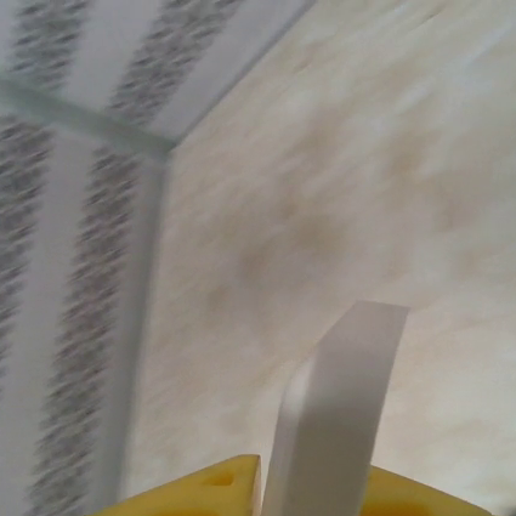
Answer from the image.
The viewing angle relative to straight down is 62 deg.
